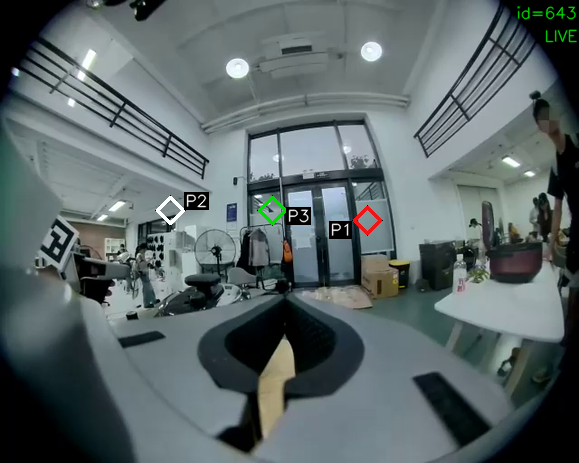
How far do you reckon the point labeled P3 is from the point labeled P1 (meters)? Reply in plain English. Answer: The distance separating the point labeled P3 and the point labeled P1 is roughly 2.33 m.
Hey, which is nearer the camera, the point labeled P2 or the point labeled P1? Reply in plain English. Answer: Depth-wise, of the point labeled P2 and the point labeled P1, the nearer is the point labeled P1.
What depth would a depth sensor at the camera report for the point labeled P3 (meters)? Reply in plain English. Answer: From the viewpoint of this photo, the point labeled P3 is 3.38 m away.
